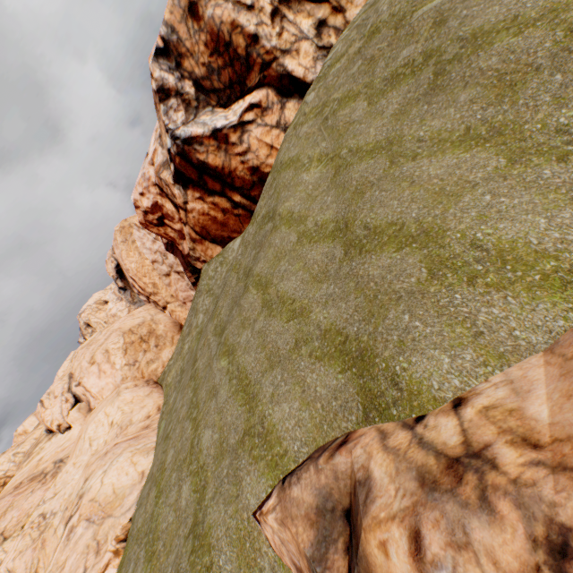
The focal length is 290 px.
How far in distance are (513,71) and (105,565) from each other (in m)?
22.0

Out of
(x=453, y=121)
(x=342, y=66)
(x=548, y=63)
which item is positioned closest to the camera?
(x=548, y=63)

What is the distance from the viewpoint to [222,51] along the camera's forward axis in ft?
62.4

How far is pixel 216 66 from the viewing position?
19953 millimetres

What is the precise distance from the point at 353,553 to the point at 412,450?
1585 mm

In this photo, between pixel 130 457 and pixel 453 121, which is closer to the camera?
pixel 453 121

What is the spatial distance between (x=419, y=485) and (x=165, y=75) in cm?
2873

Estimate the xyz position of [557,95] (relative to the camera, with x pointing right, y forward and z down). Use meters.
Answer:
(5.68, 6.00, -4.01)

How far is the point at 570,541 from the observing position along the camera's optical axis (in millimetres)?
2021

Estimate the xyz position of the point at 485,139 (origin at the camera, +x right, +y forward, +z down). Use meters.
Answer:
(4.77, 6.86, -3.52)

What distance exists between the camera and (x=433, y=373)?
15.8ft

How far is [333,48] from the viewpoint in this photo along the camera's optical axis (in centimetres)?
1730

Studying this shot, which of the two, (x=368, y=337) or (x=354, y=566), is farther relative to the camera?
(x=368, y=337)

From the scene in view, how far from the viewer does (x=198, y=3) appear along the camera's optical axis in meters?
18.1

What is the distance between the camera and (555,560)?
2.05m

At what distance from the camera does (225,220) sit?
2611 centimetres

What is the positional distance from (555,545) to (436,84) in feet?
35.3

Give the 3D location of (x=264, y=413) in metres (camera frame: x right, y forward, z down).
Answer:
(-0.62, 8.11, 3.59)

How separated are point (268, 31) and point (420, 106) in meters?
14.0

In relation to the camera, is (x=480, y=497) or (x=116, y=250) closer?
(x=480, y=497)

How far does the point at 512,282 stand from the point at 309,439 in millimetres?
5197

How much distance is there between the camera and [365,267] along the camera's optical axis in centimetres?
747

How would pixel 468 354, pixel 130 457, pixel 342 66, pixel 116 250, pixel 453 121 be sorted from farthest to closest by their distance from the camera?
pixel 116 250
pixel 130 457
pixel 342 66
pixel 453 121
pixel 468 354
